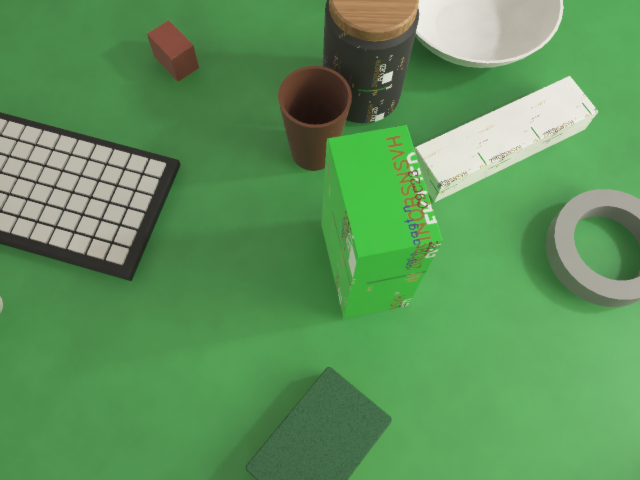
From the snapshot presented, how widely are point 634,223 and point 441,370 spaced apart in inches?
9.54

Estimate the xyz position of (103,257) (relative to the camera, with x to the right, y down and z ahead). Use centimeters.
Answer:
(-20.1, 1.6, 58.7)

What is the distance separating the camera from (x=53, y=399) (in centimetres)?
55.3

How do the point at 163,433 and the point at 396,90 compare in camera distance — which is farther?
the point at 396,90

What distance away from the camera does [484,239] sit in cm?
62.1

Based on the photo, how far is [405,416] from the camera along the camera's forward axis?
555mm

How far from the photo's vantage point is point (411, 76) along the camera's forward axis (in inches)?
27.26

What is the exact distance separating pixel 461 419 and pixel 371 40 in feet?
1.115

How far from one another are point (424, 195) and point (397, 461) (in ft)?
0.778

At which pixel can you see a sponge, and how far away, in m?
(322,434), 0.522 m

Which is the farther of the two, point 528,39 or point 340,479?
point 528,39

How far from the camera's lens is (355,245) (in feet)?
1.444

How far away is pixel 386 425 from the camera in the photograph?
0.526m

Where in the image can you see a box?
(503, 137)

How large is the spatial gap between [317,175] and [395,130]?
7.00 inches

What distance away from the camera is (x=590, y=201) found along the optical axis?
0.613 meters

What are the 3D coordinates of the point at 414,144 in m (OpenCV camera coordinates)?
(0.099, -0.100, 0.660)

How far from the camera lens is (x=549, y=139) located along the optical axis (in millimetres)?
641

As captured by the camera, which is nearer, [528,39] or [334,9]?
[334,9]
